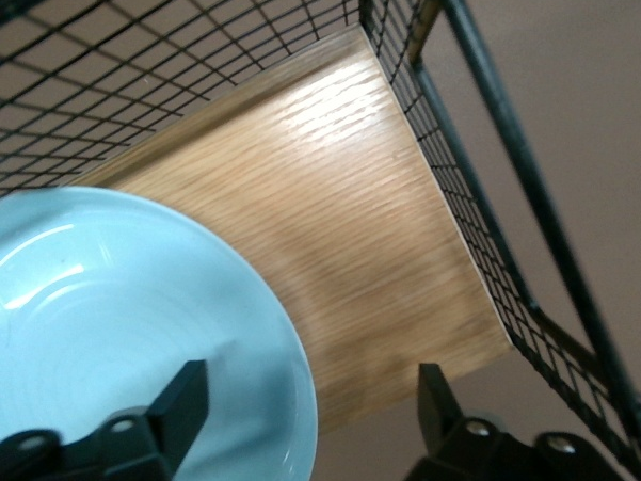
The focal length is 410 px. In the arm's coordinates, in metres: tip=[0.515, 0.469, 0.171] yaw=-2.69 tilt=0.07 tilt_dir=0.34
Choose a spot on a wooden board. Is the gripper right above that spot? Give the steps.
Wooden board: pixel (352, 205)
Spot straight below the gripper: (321, 361)
Error right in the picture ~ 0.014 m
Error up in the picture ~ 0.068 m
Picture right, in the arm's axes = (cos(yaw), sin(yaw)) = (cos(-2.69), sin(-2.69)) = (-0.900, -0.436)
Picture up, in the arm's axes = (-sin(yaw), cos(yaw)) = (0.436, -0.900)
Move = error right * picture right + error up * picture up = 0.014 * (-0.900, -0.436) + 0.068 * (0.436, -0.900) = (0.017, -0.067) m
New position = tip + move = (0.515, 0.469) + (0.017, -0.067) = (0.532, 0.402) m
Length of the move = sqrt(0.017**2 + (-0.067)**2) = 0.069 m
Lined up (within 0.02 m)? 0.069 >= 0.02, so no
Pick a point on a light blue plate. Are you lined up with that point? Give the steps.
Light blue plate: pixel (118, 313)
Spot straight below the gripper: (321, 361)
Error right in the picture ~ -0.084 m
Error up in the picture ~ 0.024 m
Picture right, in the arm's axes = (cos(yaw), sin(yaw)) = (cos(-2.69), sin(-2.69)) = (-0.900, -0.436)
Picture up, in the arm's axes = (-sin(yaw), cos(yaw)) = (0.436, -0.900)
Move = error right * picture right + error up * picture up = -0.084 * (-0.900, -0.436) + 0.024 * (0.436, -0.900) = (0.086, 0.015) m
New position = tip + move = (0.515, 0.469) + (0.086, 0.015) = (0.601, 0.484) m
Length of the move = sqrt(0.086**2 + 0.015**2) = 0.087 m
Lined up (within 0.02 m)? 0.087 >= 0.02, so no
